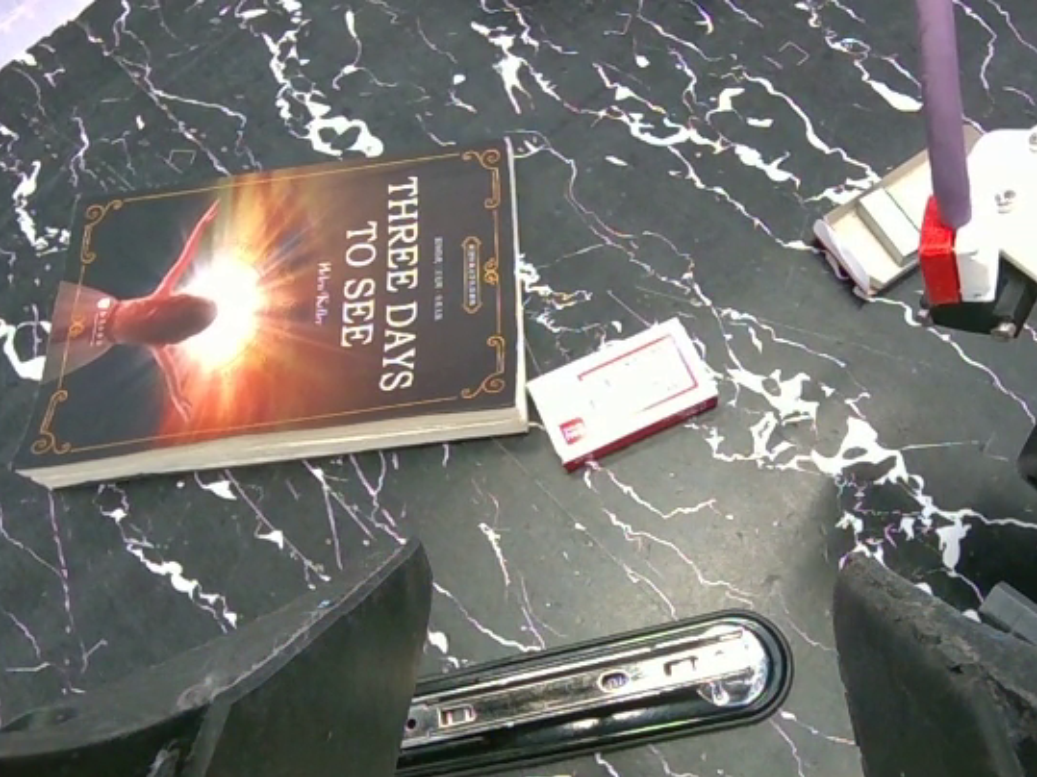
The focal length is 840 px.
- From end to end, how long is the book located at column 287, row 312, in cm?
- 20.8 centimetres
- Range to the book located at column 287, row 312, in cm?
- 35.8 centimetres
